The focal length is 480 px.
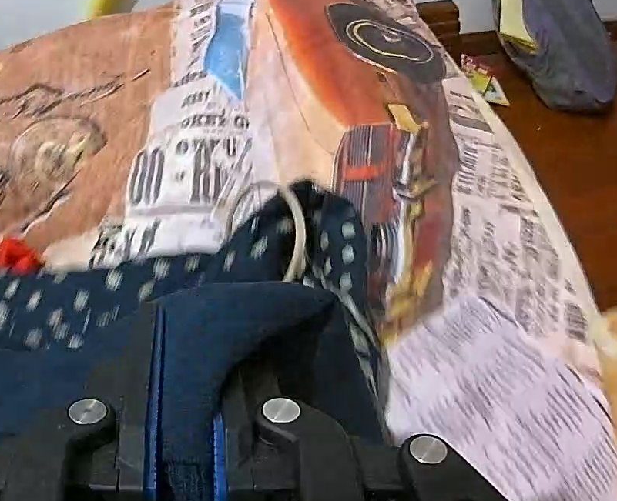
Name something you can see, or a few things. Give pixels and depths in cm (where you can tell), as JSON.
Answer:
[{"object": "bed", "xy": [497, 248], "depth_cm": 35.7}, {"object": "sweater", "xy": [4, 379]}, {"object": "dark bag", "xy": [558, 32], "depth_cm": 105.4}]

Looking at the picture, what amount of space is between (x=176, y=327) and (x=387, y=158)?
0.361m

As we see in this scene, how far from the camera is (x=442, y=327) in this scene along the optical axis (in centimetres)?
31.2

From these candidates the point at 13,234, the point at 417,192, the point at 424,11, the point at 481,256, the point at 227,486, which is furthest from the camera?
the point at 424,11

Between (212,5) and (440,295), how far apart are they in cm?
46.8

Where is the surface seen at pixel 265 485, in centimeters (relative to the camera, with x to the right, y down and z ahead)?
(-0.5, 3.7, 7.0)

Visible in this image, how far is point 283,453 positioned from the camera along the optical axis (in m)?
0.078

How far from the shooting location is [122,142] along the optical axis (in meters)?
0.468

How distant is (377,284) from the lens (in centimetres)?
35.5

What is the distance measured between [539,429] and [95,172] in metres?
0.465

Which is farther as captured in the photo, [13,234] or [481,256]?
[13,234]

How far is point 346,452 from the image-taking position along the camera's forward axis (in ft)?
0.245

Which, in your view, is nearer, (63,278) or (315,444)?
(315,444)

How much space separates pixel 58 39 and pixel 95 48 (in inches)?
2.81

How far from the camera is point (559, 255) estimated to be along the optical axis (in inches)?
13.25

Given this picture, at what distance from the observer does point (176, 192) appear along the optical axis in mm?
406

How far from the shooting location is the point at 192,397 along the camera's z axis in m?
0.091

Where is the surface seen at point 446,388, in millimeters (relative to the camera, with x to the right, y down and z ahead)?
(86, 82, 271)
